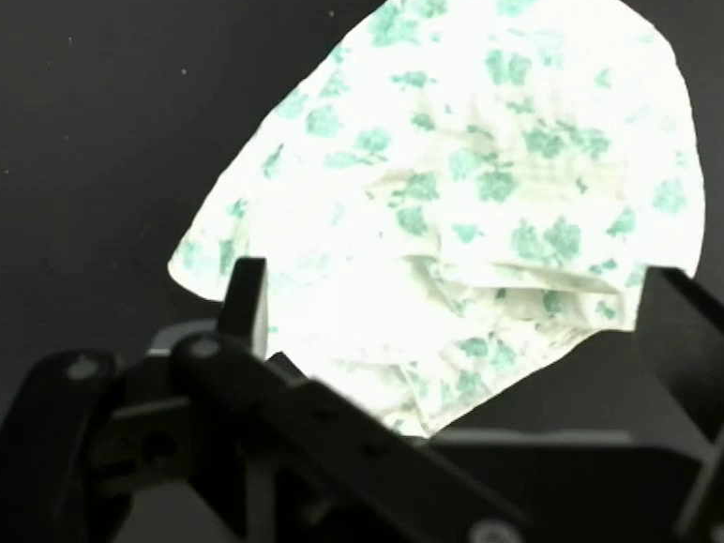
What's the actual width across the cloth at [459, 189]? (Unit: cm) 19.3cm.
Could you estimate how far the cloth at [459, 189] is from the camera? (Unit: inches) 9.9in.
